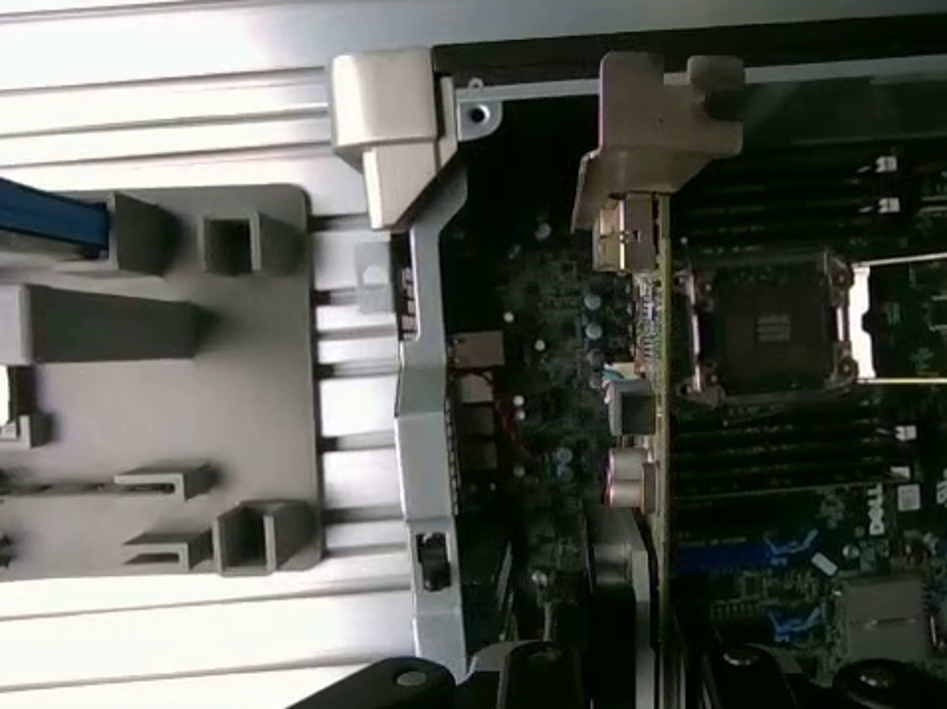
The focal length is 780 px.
Checking: how far is the grey block at [260, 535] from my camera right now? -> 0.406m
How wide does the grey block at [260, 535] measure? -> 0.056m
